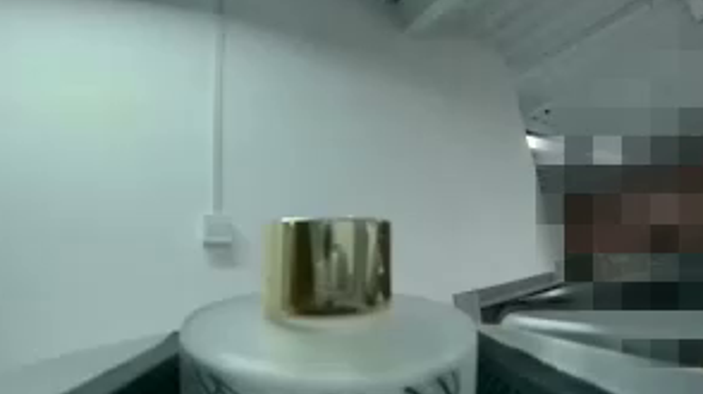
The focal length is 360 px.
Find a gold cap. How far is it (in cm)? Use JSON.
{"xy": [331, 263], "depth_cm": 7.1}
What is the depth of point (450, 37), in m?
2.07
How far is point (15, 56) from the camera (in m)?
0.89
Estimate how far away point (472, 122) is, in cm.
189.6
